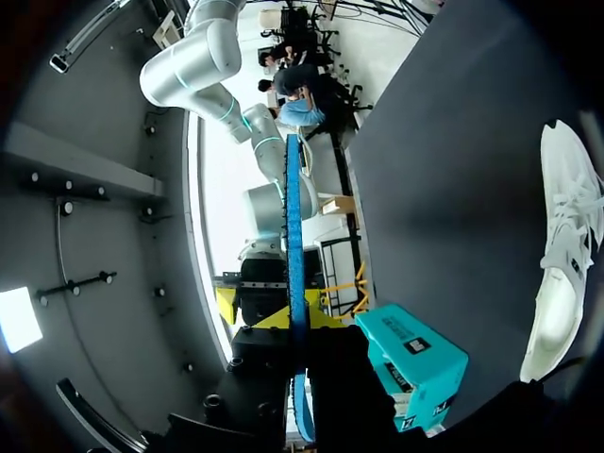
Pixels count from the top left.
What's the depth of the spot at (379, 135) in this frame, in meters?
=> Approximately 0.546 meters.
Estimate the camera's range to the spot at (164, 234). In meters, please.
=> The spot at (164, 234) sits about 2.716 meters away.
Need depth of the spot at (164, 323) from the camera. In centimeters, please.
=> The spot at (164, 323) sits about 238.8 centimeters away.
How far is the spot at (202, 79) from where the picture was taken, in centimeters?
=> About 22.8 centimeters.
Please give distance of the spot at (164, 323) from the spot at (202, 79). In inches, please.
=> I'd say 134.0 inches.
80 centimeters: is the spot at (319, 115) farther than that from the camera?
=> yes
